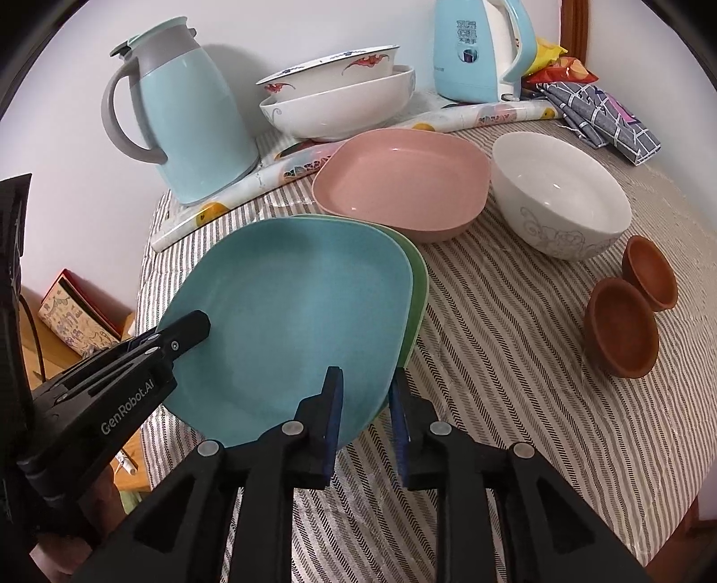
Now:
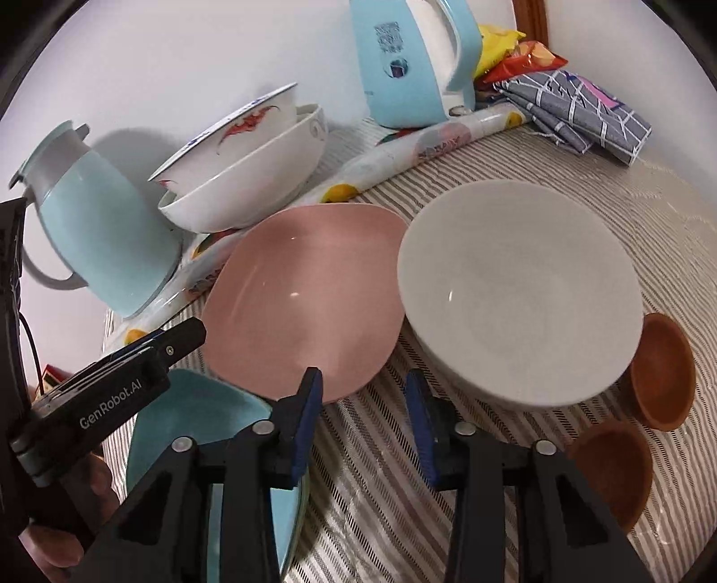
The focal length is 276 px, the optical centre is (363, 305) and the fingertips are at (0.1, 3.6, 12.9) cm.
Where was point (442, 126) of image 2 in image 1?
[497, 104]
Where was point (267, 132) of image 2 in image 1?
[377, 73]
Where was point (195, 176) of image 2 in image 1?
[312, 87]
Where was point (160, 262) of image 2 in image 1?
[240, 159]
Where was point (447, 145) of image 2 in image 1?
[499, 118]
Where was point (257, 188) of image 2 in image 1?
[361, 110]
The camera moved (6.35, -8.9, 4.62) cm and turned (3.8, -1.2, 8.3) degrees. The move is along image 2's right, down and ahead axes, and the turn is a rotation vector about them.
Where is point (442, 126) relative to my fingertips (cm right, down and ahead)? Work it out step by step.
Match in image 1: (497, 104)
Lens distortion: too large to triangulate
Depth: about 23.4 cm
Right of the camera: about 8.2 cm
Down from the camera: about -18.5 cm
From the fingertips = (right, down, depth) - fingertips = (8.2, -18.5, 23.4) - (0.1, 3.6, 12.9) = (8.1, -22.1, 10.5) cm
Between the fingers? no
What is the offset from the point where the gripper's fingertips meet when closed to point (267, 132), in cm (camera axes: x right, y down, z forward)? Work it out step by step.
Match in image 1: (377, 73)
Lens distortion: too large to triangulate
Depth: about 18.4 cm
Right of the camera: about -7.9 cm
Down from the camera: about -14.1 cm
From the fingertips = (right, down, depth) - fingertips = (-7.9, -14.1, 18.4) - (0.1, 3.6, 12.9) = (-8.0, -17.7, 5.5) cm
Between the fingers? no
